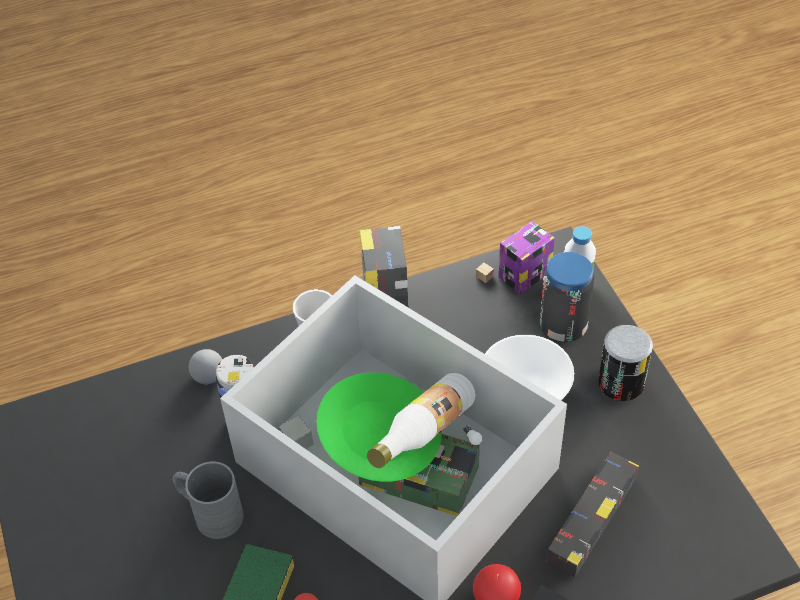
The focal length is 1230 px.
Can you tell how far point [570, 530] is from the camera? Answer: ~1.78 m
Check: the can at pixel [625, 362] nearer than 4.1 m to camera? Yes or no? Answer: yes
ok so point [517, 225] and the mug at pixel [210, 489], which one is further away from the camera in this shot Answer: point [517, 225]
Please identify which of point [322, 24] and point [659, 429] is nearest the camera. Answer: point [659, 429]
If you measured straight from the box at pixel [525, 257] to the can at pixel [625, 362] with a ruler, what would you get? Answer: ~0.27 m
